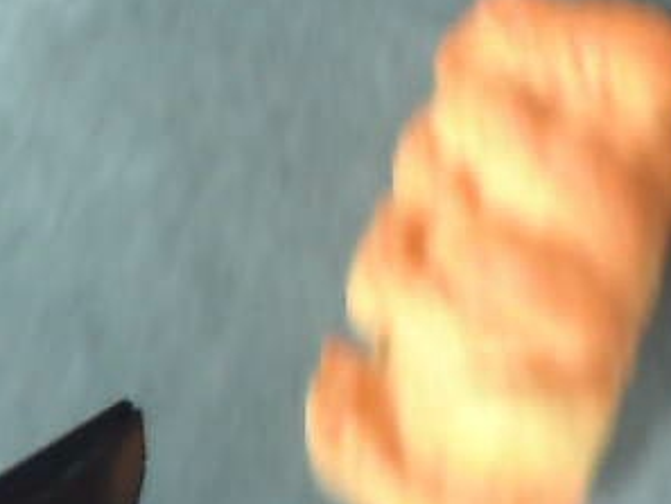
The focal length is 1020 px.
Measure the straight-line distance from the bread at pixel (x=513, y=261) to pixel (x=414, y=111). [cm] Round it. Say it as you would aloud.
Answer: seven centimetres
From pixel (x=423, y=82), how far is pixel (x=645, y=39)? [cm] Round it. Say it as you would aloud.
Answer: seven centimetres
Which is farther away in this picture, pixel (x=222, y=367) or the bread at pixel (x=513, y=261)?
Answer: pixel (x=222, y=367)
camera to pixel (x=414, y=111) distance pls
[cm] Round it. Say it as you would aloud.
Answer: twenty-four centimetres
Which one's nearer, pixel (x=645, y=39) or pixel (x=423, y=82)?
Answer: pixel (x=645, y=39)
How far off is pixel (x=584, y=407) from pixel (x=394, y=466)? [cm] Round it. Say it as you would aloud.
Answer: four centimetres
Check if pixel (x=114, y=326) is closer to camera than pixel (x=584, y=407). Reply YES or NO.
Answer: NO
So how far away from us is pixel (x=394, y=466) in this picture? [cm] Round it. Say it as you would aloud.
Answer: nineteen centimetres
